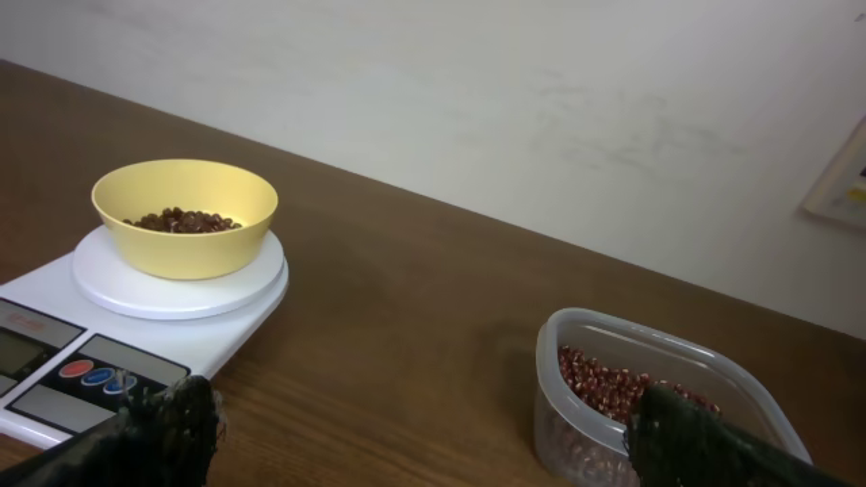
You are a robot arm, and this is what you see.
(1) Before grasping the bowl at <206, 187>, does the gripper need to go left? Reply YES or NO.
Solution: YES
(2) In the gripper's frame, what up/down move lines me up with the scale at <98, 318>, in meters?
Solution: 0.090 meters down
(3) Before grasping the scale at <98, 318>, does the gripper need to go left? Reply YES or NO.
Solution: YES
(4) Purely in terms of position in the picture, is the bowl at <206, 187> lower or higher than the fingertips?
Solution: higher
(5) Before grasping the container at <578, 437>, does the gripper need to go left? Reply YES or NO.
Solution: NO
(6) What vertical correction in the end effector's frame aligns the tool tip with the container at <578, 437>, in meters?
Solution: 0.139 meters down
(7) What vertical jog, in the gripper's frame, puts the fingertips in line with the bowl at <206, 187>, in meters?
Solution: 0.040 meters down
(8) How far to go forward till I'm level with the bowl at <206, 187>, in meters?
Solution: 0.283 meters
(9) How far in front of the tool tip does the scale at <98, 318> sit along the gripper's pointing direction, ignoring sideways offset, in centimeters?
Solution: 16.1 centimeters
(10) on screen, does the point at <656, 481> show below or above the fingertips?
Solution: below
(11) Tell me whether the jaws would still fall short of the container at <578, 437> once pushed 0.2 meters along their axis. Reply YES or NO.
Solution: NO
